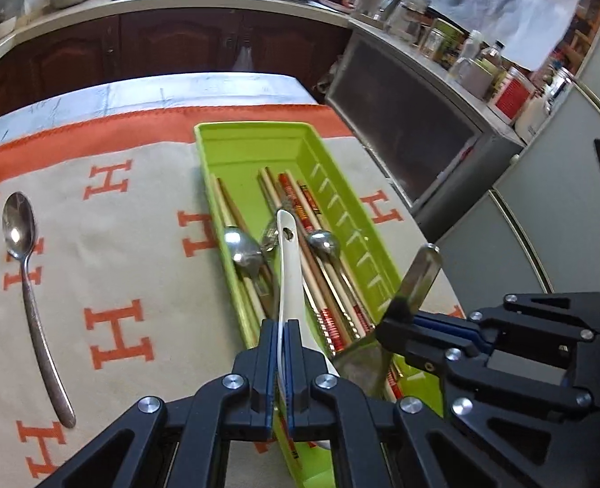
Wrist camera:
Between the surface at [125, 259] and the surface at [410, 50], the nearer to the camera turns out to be the surface at [125, 259].
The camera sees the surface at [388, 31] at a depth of 67.0 cm.
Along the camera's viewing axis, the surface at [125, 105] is 27.2 cm out.
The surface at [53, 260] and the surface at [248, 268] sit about 15.6 cm from each other.
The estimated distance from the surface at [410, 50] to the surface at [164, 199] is 79.5 cm.
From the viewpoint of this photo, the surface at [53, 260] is 14.6 cm away.
